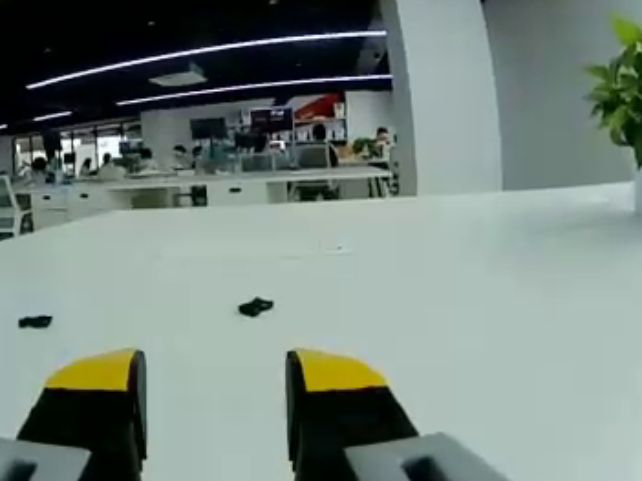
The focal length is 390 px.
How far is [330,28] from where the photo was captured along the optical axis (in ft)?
14.404

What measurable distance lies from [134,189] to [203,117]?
2.184 metres

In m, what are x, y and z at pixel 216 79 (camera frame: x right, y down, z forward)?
(-1.298, -2.090, 4.527)

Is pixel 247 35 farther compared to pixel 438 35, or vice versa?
pixel 247 35

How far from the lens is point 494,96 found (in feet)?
9.959

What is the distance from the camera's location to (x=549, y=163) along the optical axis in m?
3.104

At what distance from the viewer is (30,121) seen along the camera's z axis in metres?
4.026

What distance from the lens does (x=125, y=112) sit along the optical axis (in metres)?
4.149

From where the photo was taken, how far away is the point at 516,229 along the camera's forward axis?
24.32 inches

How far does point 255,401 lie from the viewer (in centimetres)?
21.6

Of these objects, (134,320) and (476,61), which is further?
(476,61)

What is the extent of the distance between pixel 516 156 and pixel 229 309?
13.559 ft

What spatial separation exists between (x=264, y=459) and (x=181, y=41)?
503.2cm

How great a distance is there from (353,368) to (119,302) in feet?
1.108

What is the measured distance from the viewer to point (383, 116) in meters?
4.908

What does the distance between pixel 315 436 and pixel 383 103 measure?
520.8 cm

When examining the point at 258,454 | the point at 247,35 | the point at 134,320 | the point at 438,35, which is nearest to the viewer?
the point at 258,454

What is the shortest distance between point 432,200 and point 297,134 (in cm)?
410.9

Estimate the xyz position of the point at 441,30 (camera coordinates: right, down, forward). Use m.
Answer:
(1.148, -1.719, 2.852)

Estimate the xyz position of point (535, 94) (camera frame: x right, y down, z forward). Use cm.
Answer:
(216.5, -126.3, 311.4)

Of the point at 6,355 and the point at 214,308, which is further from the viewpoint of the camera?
the point at 214,308

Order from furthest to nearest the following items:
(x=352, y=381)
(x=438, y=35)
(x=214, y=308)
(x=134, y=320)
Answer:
(x=438, y=35) → (x=214, y=308) → (x=134, y=320) → (x=352, y=381)

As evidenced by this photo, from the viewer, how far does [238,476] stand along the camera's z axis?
0.504ft
